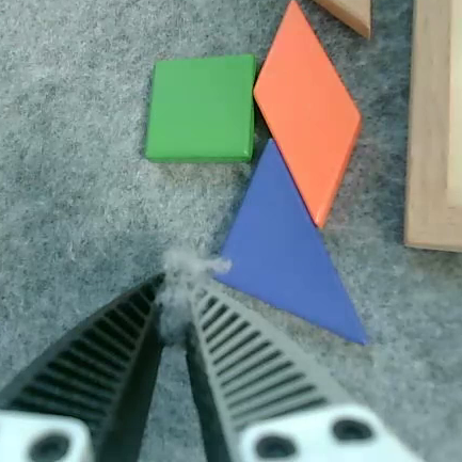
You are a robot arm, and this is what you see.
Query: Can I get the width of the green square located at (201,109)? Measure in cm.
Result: 3.8 cm.
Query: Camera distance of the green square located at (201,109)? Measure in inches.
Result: 6.3 in.
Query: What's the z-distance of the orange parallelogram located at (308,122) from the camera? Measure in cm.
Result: 14.5 cm.
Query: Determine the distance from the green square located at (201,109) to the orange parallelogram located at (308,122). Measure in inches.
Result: 1.4 in.
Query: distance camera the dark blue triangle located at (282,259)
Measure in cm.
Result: 13.9 cm.
